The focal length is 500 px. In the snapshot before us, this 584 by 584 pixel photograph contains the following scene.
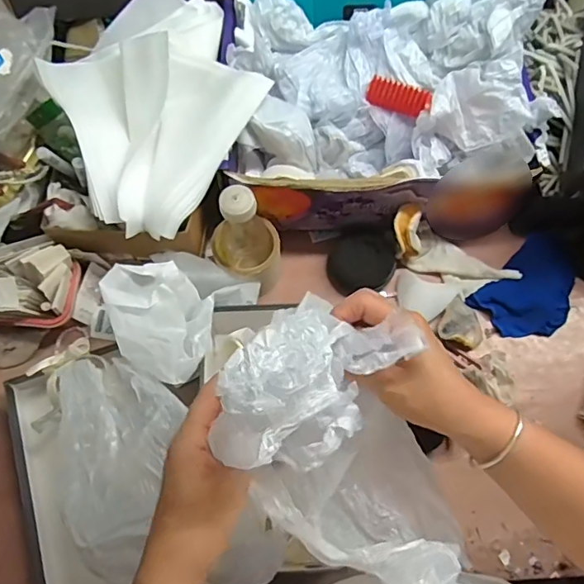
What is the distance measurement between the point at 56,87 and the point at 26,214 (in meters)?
0.157

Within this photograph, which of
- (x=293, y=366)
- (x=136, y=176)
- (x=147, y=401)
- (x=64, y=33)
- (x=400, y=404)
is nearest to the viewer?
(x=293, y=366)

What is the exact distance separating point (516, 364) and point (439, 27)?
0.457 metres

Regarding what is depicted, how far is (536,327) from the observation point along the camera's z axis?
678 mm

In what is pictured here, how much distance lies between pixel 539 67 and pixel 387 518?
2.010ft

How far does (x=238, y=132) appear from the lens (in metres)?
0.623

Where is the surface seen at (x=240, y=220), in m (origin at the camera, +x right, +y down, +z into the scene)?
(-0.057, -0.079, 0.559)

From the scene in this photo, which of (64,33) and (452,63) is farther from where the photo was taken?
(64,33)

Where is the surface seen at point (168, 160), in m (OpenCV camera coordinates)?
(-0.152, -0.161, 0.622)

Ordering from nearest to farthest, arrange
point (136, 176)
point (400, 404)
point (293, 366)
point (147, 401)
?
1. point (293, 366)
2. point (400, 404)
3. point (147, 401)
4. point (136, 176)

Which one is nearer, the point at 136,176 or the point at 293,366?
the point at 293,366

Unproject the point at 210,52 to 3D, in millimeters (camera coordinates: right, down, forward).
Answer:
(-108, -316, 673)

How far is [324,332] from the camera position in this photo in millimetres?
324

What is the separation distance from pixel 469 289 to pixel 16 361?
0.622 metres

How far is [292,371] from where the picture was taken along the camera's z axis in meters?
0.289

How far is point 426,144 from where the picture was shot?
647 millimetres

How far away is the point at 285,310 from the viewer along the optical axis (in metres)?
0.596

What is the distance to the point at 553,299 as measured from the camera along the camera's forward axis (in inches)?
26.86

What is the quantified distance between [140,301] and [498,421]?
384mm

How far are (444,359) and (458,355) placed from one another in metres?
0.331

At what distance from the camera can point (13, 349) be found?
2.182 feet

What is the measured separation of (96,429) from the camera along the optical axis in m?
0.524

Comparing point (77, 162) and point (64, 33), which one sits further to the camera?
point (64, 33)
